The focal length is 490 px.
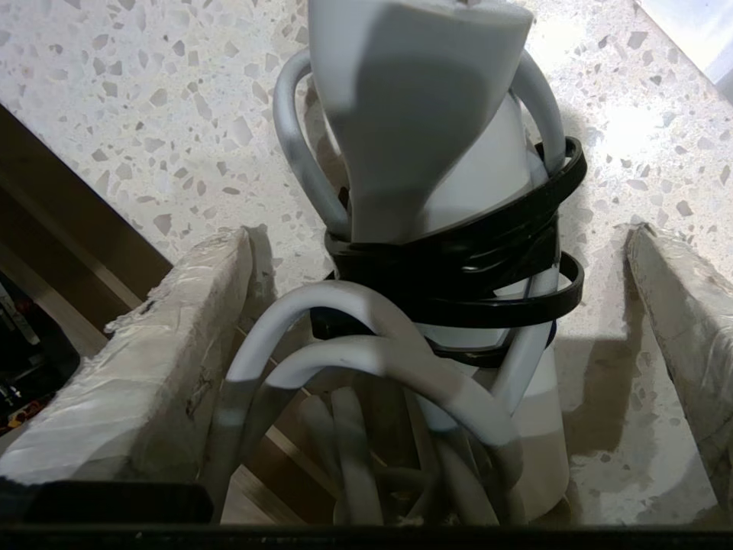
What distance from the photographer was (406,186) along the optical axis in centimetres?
8.6

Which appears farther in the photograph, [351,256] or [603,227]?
[603,227]

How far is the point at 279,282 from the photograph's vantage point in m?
0.145

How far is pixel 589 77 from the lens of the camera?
12.2cm

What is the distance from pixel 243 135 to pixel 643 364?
0.424 ft

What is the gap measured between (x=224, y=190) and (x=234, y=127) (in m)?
0.018

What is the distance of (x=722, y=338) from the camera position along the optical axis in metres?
0.081

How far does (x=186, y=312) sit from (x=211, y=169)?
6.4 centimetres

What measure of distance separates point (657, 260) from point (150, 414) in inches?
4.08

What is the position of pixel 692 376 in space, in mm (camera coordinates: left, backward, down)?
(-63, -90, 20)

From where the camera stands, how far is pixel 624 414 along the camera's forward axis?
0.134m

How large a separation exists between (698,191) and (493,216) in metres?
0.073

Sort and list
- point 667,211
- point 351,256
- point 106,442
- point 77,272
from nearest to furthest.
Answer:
point 106,442 → point 351,256 → point 667,211 → point 77,272

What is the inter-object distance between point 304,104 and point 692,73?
0.102 metres

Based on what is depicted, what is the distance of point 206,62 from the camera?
0.139 metres

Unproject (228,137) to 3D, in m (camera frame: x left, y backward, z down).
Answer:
(0.038, -0.141, -0.039)

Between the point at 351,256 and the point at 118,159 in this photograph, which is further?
the point at 118,159

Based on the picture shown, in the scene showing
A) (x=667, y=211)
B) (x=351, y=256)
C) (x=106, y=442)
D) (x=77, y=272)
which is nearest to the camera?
(x=106, y=442)

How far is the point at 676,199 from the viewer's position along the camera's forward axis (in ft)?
0.405

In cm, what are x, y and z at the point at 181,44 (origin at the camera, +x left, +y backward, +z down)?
(5.1, -13.9, -6.4)

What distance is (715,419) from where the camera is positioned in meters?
0.082

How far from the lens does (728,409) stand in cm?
7.8
